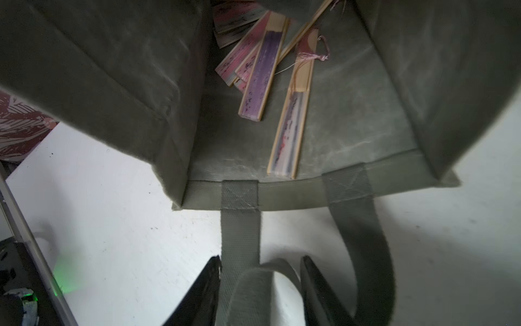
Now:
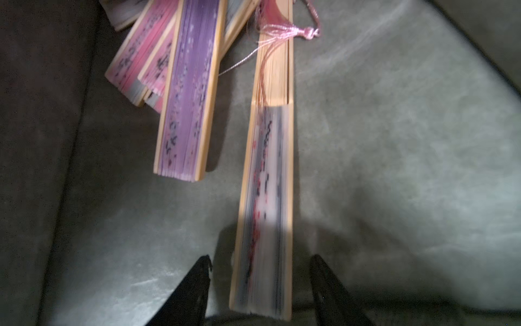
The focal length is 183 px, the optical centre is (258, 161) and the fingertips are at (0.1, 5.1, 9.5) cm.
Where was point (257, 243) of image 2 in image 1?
[282, 148]
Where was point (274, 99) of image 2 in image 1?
[299, 88]
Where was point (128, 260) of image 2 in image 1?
[222, 150]
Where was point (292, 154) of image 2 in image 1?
[305, 113]
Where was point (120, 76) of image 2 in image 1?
[223, 71]
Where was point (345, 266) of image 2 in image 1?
[323, 160]
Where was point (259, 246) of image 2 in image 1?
[283, 149]
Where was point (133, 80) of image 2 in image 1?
[229, 72]
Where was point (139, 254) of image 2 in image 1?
[227, 149]
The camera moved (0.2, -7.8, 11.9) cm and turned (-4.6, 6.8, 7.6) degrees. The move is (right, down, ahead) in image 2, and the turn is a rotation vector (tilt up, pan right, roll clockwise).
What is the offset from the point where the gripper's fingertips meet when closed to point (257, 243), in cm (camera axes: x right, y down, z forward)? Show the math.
Match in image 1: (282, 148)
Lens distortion: small
Without the rotation = (282, 148) rotated by (4.6, -6.8, -7.6) degrees = (257, 132)
Shift in y = 132 - 243 = -111 px
Pixels from centre = 132 - 161 = -29 px
Depth = (focal length · move down - pixels from centre · move ahead) / shift = (183 · (-7.8) - (-29) · 11.9) / (-111) = (-1427.4 - (-345.1)) / (-111) = -1082.3 / (-111) = 9.8 cm
Right of the camera ≈ -0.1 cm
Down from the camera ≈ 4.1 cm
From the fingertips = (right, down, depth) - fingertips = (-0.1, 4.1, 9.8) - (0.1, 5.1, 9.5) = (-0.2, -1.0, 0.3) cm
Would closing now pinch that exact spot? maybe
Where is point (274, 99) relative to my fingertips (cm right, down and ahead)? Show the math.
Match in image 1: (299, 88)
Lens distortion: small, but non-square pixels can throw off triangulation
Depth by eye ≈ 11.3 cm
Right of the camera ≈ 1.0 cm
Down from the camera ≈ -3.6 cm
From the fingertips = (right, down, depth) - fingertips = (1.0, -3.6, 11.3) - (0.1, 5.1, 9.5) = (0.9, -8.7, 1.8) cm
Would closing now pinch that exact spot? no
